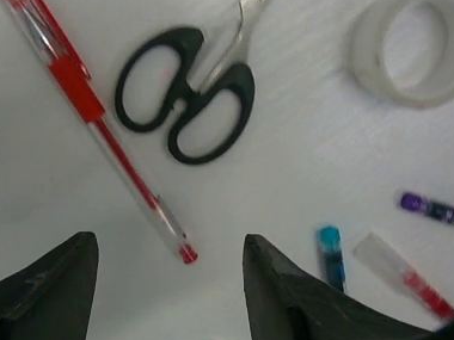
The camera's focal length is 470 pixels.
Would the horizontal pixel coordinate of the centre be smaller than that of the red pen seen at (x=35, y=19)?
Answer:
No
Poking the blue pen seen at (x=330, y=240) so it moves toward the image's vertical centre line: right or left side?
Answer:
Right
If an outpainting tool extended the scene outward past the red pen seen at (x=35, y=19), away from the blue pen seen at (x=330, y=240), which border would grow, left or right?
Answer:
Left
